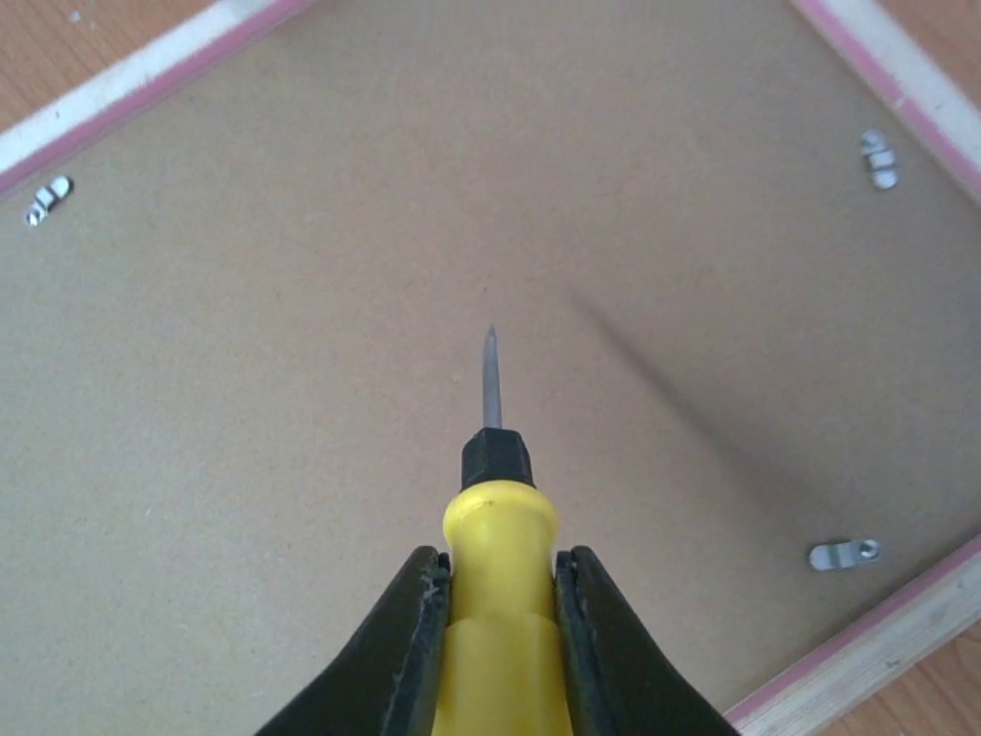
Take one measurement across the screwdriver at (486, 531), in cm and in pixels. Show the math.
Real size ≈ 1.9 cm
Edges: (443, 531), (555, 531)
Apparent size = 555 − 443 = 112 px
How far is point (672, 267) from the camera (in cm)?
22.4
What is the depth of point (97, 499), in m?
0.226
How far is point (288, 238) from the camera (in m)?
0.231
